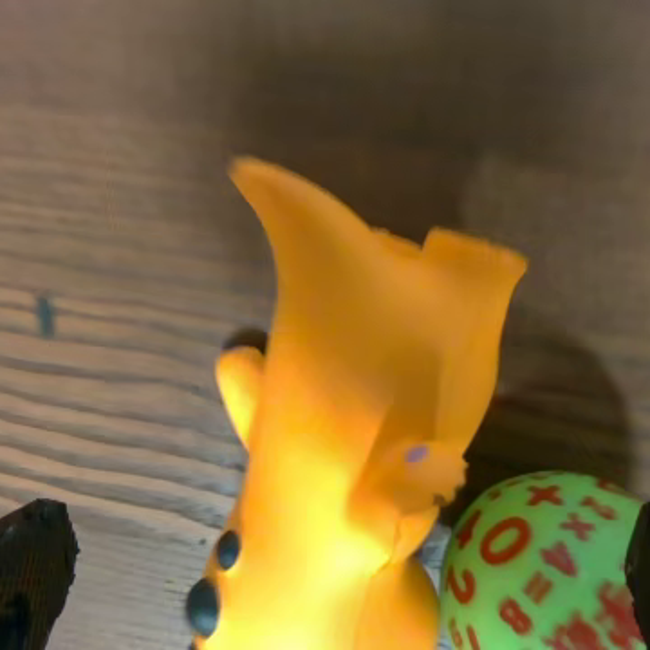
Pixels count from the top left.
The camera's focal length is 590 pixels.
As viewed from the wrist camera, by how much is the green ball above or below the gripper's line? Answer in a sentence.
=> On the wrist cam picture, the green ball is away from where the fingers aim, vertically, by 5 cm down.
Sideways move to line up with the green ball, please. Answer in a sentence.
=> I need to move sideways to line up with the green ball, and the move is 5 cm to the right.
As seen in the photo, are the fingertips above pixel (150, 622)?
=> Yes.
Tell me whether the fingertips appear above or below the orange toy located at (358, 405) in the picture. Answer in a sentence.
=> The fingertips appear below the orange toy located at (358, 405) in the picture.
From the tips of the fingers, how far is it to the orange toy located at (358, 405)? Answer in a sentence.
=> From the fingertips, the distance to the orange toy located at (358, 405) comes to 4 cm.
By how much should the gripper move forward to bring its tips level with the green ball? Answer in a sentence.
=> Only counting the approach direction, the green ball is forward of the fingertip plane by 3 cm.
